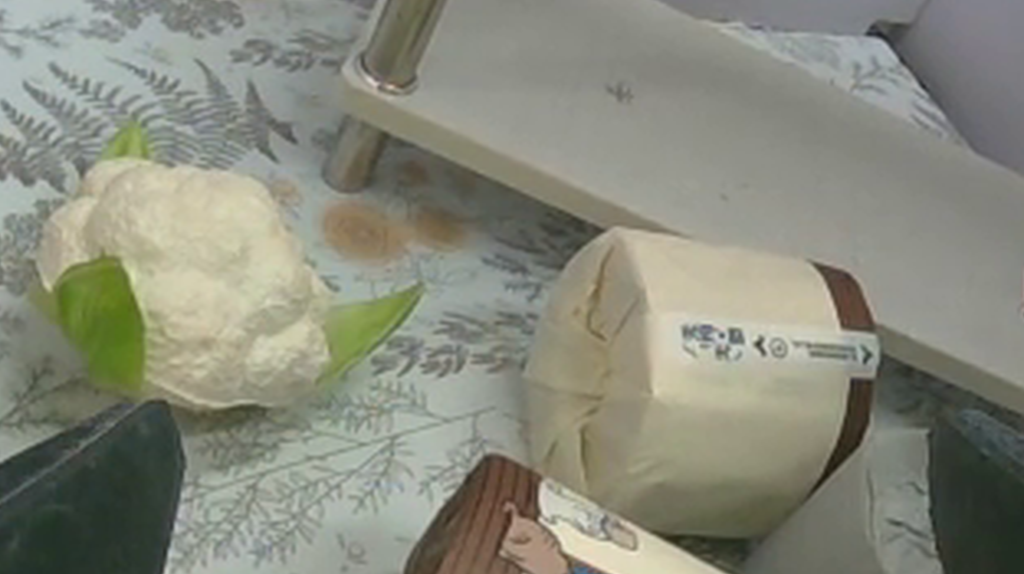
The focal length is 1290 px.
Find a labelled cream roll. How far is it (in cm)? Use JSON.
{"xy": [700, 372], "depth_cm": 48.7}
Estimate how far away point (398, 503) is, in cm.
51.4
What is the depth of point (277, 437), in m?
0.51
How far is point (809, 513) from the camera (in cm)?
47.1
